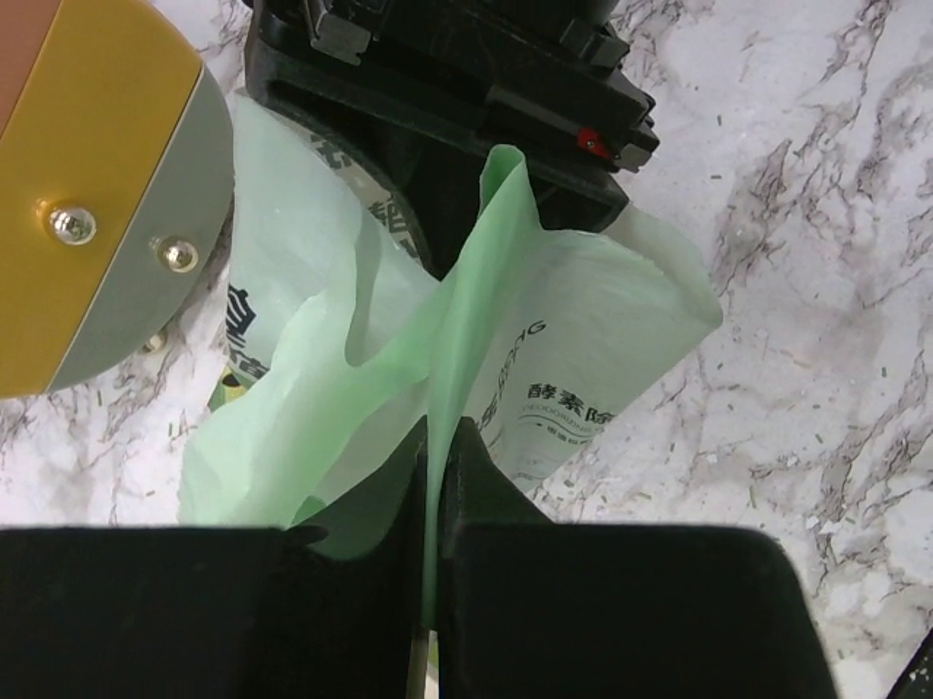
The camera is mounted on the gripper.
To grasp the mint-green litter bag at <548, 326>, the jaws have to slide right.
Along the camera's viewing axis, the mint-green litter bag at <548, 326> is 0.190m out.
